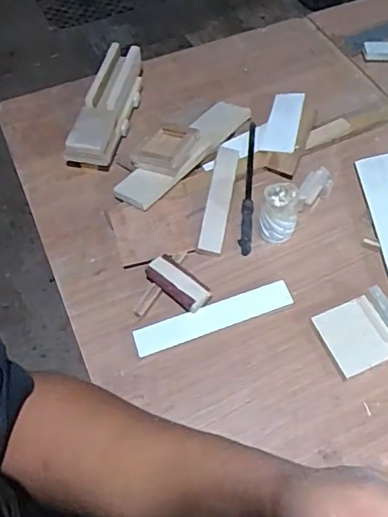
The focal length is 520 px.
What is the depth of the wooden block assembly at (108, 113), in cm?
106.3
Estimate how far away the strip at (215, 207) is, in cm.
95.9
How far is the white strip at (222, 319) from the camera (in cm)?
83.7
